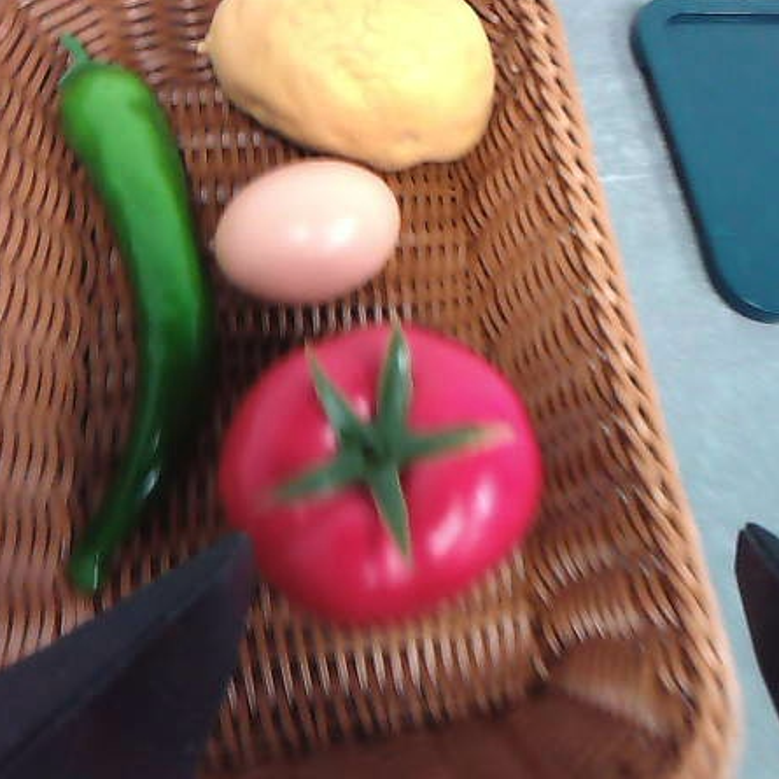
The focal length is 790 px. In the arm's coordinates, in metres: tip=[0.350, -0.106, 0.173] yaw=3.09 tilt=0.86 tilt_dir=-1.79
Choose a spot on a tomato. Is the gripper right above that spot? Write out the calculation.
Tomato: at (380, 470)
Where the gripper would land: (417, 666)
Gap right in the image: about -0.018 m
Gap up in the image: about 0.035 m
Image right, in the arm's axes = (cos(yaw), sin(yaw)) = (cos(3.09), sin(3.09)) = (-0.999, 0.052)
Image up, in the arm's axes = (-sin(yaw), cos(yaw)) = (-0.052, -0.999)
Move = gap right * image right + gap up * image up = -0.018 * (-0.999, 0.052) + 0.035 * (-0.052, -0.999) = (0.016, -0.036) m
New position = tip + move = (0.350, -0.106) + (0.016, -0.036) = (0.366, -0.142) m
Length of the move = sqrt(0.016^2 + (-0.036)^2) = 0.039 m
Lined up (within 0.02 m)? 0.039 >= 0.02, so no
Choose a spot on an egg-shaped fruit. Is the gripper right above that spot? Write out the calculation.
Egg-shaped fruit: at (307, 228)
Where the gripper would land: (417, 666)
Gap right in the image: about -0.044 m
Gap up in the image: about 0.122 m
Image right, in the arm's axes = (cos(yaw), sin(yaw)) = (cos(3.09), sin(3.09)) = (-0.999, 0.052)
Image up, in the arm's axes = (-sin(yaw), cos(yaw)) = (-0.052, -0.999)
Move = gap right * image right + gap up * image up = -0.044 * (-0.999, 0.052) + 0.122 * (-0.052, -0.999) = (0.038, -0.124) m
New position = tip + move = (0.350, -0.106) + (0.038, -0.124) = (0.388, -0.230) m
Length of the move = sqrt(0.038^2 + (-0.124)^2) = 0.130 m
Lined up (within 0.02 m)? 0.130 >= 0.02, so no
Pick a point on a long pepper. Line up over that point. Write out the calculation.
Long pepper: at (144, 307)
Where the gripper would land: (417, 666)
Gap right in the image: about -0.090 m
Gap up in the image: about 0.095 m
Image right, in the arm's axes = (cos(yaw), sin(yaw)) = (cos(3.09), sin(3.09)) = (-0.999, 0.052)
Image up, in the arm's axes = (-sin(yaw), cos(yaw)) = (-0.052, -0.999)
Move = gap right * image right + gap up * image up = -0.090 * (-0.999, 0.052) + 0.095 * (-0.052, -0.999) = (0.085, -0.100) m
New position = tip + move = (0.350, -0.106) + (0.085, -0.100) = (0.435, -0.206) m
Length of the move = sqrt(0.085^2 + (-0.100)^2) = 0.131 m
Lined up before the move (within 0.02 m)? 0.131 >= 0.02, so no
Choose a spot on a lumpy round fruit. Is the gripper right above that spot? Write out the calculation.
Lumpy round fruit: at (356, 55)
Where the gripper would land: (417, 666)
Gap right in the image: about -0.034 m
Gap up in the image: about 0.172 m
Image right, in the arm's axes = (cos(yaw), sin(yaw)) = (cos(3.09), sin(3.09)) = (-0.999, 0.052)
Image up, in the arm's axes = (-sin(yaw), cos(yaw)) = (-0.052, -0.999)
Move = gap right * image right + gap up * image up = -0.034 * (-0.999, 0.052) + 0.172 * (-0.052, -0.999) = (0.025, -0.174) m
New position = tip + move = (0.350, -0.106) + (0.025, -0.174) = (0.375, -0.280) m
Length of the move = sqrt(0.025^2 + (-0.174)^2) = 0.176 m
Lined up (within 0.02 m)? 0.176 >= 0.02, so no
